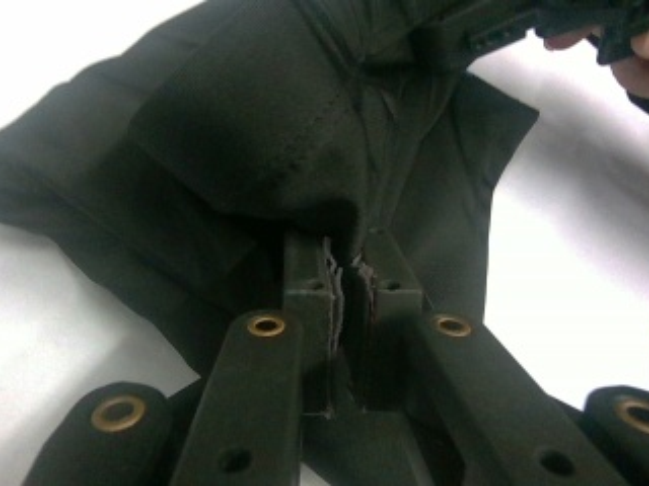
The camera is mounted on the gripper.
What's the distance from my viewpoint to the spot at pixel (x=506, y=126)? Around 8.7 in.
Find the distance between the spot at pixel (x=270, y=191) and the camera. Somewhere near 3.5 in.
Of the spot at pixel (x=55, y=383) and the spot at pixel (x=609, y=359), which sits deeper in the scene? The more distant is the spot at pixel (x=609, y=359).
Let me know the depth of the spot at pixel (x=510, y=27). It's about 6.6 in away.
What distance is the spot at pixel (x=613, y=152) from the camera at? Maybe 11.0 in.
